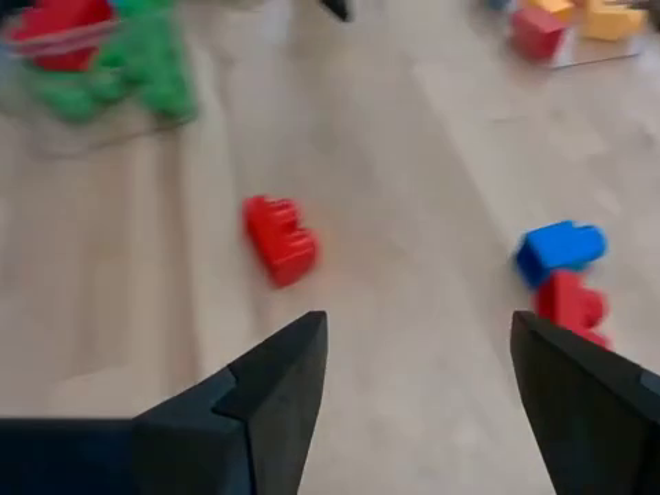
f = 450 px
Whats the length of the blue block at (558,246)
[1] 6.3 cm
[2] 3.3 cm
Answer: [1]
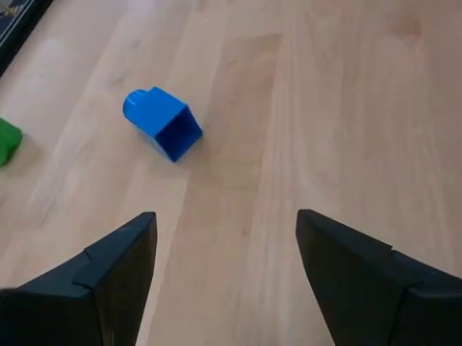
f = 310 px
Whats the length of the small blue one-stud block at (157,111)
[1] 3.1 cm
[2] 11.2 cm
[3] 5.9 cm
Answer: [3]
